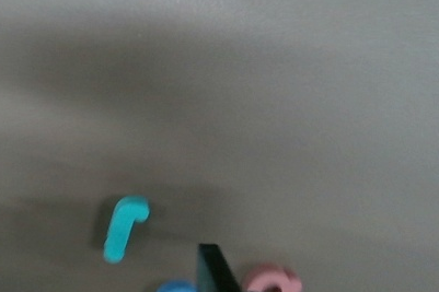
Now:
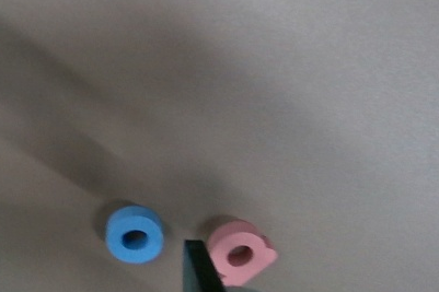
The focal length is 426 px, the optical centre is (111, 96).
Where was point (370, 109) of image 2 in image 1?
[326, 140]
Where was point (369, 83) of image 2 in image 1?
[315, 121]
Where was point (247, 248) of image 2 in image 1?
[276, 287]
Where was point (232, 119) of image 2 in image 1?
[219, 188]
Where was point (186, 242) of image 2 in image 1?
on the gripper
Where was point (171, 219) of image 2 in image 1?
hidden
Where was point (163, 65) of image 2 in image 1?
[146, 168]
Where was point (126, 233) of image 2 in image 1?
out of view
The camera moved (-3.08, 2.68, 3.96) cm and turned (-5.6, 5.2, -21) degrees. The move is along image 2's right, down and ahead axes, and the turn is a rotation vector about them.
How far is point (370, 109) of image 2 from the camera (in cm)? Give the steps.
In image 1: (326, 140)
Lens distortion: small
Corrected for the turn = (326, 140) rotated by (5.6, -5.2, 21) degrees = (257, 162)
Parallax in x = 257 − 370 = -113 px
Pixels from centre = 257 − 111 = 146 px
Depth = (focal length × move right − pixels from centre × move ahead) / parallax = (426 × (-3.08) − 146 × 3.96) / (-113) = (-1312.08 − 578.16) / (-113) = -1890.24 / (-113) = 16.7 cm
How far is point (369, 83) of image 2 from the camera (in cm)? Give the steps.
In image 1: (315, 121)
Lens distortion: small
Corrected for the turn = (315, 121) rotated by (5.6, -5.2, 21) degrees = (255, 142)
Parallax in x = 255 − 369 = -114 px
Pixels from centre = 255 − 111 = 144 px
Depth = (focal length × move right − pixels from centre × move ahead) / parallax = (426 × (-3.08) − 144 × 3.96) / (-114) = (-1312.08 − 570.24) / (-114) = -1882.32 / (-114) = 16.5 cm
